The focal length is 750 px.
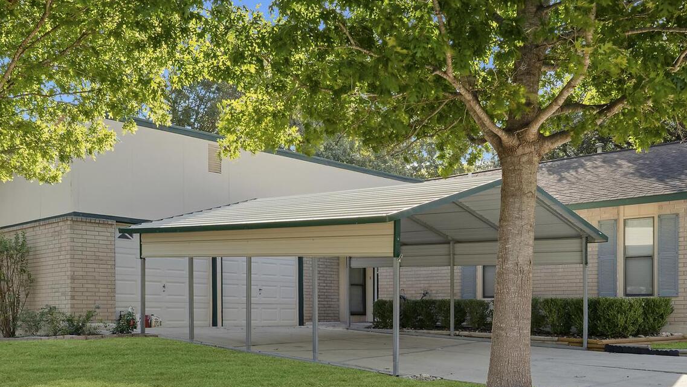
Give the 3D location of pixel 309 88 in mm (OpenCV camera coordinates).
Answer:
(-400, -1200, 8690)

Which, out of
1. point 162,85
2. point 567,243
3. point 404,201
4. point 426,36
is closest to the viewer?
point 426,36

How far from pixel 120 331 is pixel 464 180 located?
28.1ft

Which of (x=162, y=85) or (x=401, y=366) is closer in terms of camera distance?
(x=162, y=85)

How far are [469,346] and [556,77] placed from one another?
6.68 meters

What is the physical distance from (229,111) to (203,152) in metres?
9.87

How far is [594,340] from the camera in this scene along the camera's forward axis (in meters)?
15.4

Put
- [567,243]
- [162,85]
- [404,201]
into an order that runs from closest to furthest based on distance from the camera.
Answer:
1. [162,85]
2. [404,201]
3. [567,243]

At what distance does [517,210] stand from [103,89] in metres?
4.94

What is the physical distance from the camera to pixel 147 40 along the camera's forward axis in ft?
26.9

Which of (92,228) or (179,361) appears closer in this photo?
(179,361)

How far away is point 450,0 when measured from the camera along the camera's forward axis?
6.84m

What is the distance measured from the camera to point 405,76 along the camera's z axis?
7.45m

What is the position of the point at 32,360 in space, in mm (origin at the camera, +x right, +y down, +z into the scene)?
(-5114, 2739, 12090)

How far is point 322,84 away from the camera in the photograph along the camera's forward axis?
838 centimetres

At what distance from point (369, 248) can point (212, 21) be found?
3.96 m

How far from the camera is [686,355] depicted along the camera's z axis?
45.0ft

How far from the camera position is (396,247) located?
410 inches

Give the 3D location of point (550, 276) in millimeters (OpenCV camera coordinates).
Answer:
(5060, 2047, 18523)

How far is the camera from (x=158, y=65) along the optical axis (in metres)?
9.08

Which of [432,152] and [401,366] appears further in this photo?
[432,152]

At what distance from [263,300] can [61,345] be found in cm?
765

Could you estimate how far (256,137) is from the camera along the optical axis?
33.4 feet
